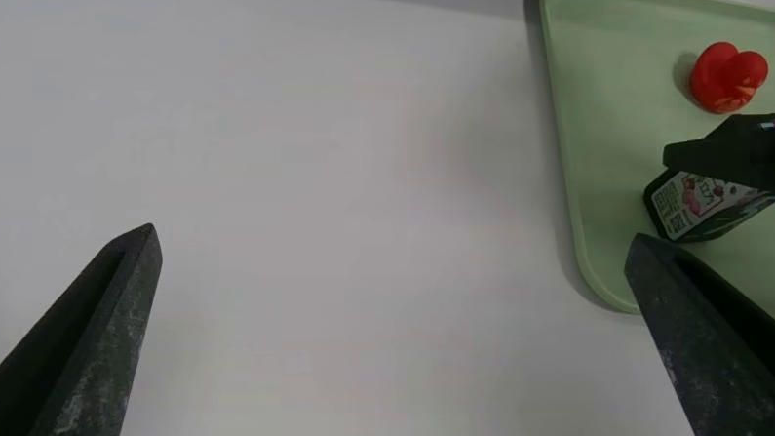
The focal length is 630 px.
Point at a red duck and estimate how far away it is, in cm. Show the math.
Pixel: (727, 76)
Edges: (699, 57), (752, 96)
Size in pixels = sqrt((752 - 699)**2 + (96 - 57)**2) = 66 px
Real size ~ 4.5 cm
Depth = focal length * real size / size in pixels = 630 * 4.5 / 66 = 43.0 cm
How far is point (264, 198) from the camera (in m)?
0.350
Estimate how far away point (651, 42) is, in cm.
46.2
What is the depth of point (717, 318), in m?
0.096
